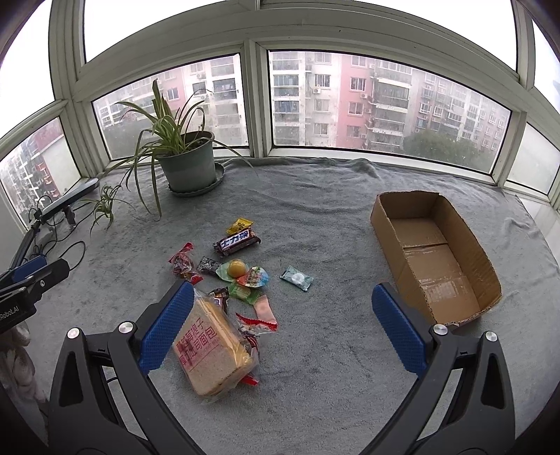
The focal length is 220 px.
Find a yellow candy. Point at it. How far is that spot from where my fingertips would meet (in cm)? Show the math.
Where the fingertips would meet: pixel (282, 280), depth ≈ 12.9 cm
Yellow candy: pixel (240, 226), depth ≈ 39.4 cm
Ahead = object depth − fingertip depth = 39.4 − 12.9 = 26.5 cm
Right of the fingertips ≈ -7.6 cm
Down from the fingertips ≈ -2.7 cm
Distance = √(ahead² + right² + down²) = √(26.5² + (-7.6)² + (-2.7)²) = 27.7 cm
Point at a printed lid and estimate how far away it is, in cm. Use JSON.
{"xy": [254, 277], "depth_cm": 29.9}
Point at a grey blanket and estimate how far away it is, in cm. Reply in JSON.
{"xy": [315, 210], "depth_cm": 42.8}
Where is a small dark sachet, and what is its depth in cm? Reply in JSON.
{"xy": [209, 265], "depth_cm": 33.0}
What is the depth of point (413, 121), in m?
0.492
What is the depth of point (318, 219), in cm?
40.9
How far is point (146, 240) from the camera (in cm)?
38.2
